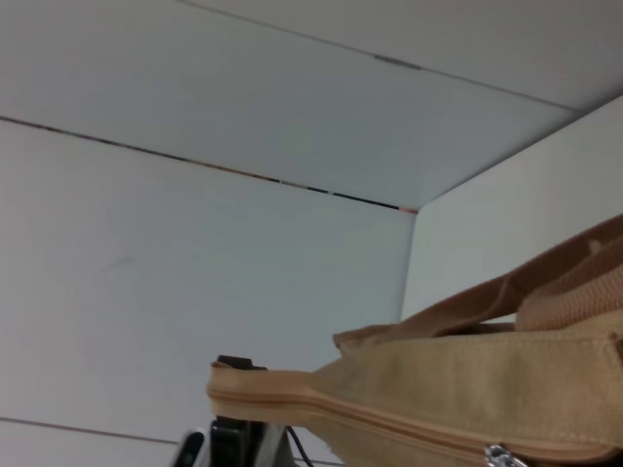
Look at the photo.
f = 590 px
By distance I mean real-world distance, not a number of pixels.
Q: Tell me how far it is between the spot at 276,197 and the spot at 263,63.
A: 33.5 centimetres
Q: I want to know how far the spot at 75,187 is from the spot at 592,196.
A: 66.9 centimetres
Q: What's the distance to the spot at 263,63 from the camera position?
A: 58.9 centimetres
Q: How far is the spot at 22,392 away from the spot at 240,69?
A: 52.5 centimetres
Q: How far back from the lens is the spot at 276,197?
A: 90.4 centimetres
